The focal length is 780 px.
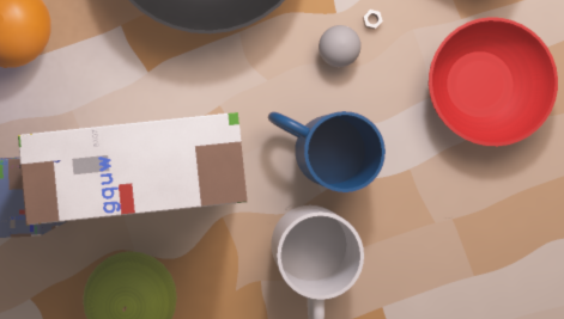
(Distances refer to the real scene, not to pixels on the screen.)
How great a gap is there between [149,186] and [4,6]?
0.25m

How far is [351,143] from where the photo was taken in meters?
0.76

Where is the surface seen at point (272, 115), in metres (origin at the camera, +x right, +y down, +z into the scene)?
(-0.009, -0.040, 0.697)

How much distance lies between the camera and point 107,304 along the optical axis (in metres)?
0.67

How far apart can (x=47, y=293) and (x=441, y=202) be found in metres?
0.39

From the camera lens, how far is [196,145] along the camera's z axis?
0.53m

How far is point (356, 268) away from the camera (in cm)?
69.7

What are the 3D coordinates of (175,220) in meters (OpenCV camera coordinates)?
(-0.103, 0.059, 0.751)

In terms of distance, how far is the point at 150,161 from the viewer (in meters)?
0.53

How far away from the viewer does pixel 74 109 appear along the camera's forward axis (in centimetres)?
74.0

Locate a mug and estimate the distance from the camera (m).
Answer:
[337, 149], 0.758 m

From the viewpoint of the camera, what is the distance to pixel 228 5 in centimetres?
73.3

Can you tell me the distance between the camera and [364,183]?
2.235 feet
